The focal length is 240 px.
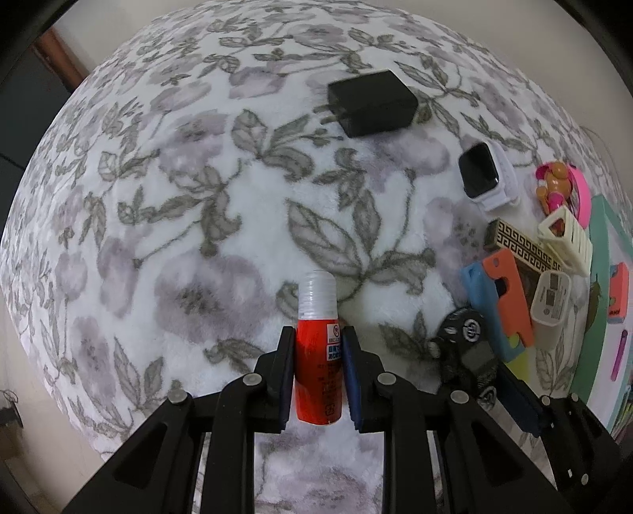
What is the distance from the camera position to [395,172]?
142mm

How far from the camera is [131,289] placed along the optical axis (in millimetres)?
130

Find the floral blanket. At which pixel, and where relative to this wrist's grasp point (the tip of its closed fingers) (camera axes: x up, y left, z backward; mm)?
[178, 222], offset (67, 88, -6)

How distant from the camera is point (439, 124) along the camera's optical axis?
5.85 inches

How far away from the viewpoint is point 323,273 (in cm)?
11.9

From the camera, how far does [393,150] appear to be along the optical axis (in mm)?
144

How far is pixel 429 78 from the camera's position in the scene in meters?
0.158

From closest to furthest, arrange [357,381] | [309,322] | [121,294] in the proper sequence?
[357,381], [309,322], [121,294]

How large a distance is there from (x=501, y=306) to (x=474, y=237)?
0.050 m

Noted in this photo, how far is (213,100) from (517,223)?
0.265 metres

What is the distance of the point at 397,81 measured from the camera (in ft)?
0.403

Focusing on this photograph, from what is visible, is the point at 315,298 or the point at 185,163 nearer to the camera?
the point at 315,298

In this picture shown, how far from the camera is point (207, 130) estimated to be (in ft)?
0.485

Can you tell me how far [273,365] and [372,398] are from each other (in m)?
0.041

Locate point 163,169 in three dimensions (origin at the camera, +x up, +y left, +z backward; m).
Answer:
(0.076, 0.113, -0.143)

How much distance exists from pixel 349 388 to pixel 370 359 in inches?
0.59

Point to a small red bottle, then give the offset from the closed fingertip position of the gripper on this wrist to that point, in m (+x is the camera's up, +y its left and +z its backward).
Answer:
[319,356], offset (-0.003, -0.002, 0.026)

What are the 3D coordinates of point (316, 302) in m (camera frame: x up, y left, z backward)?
(-0.014, -0.001, -0.112)
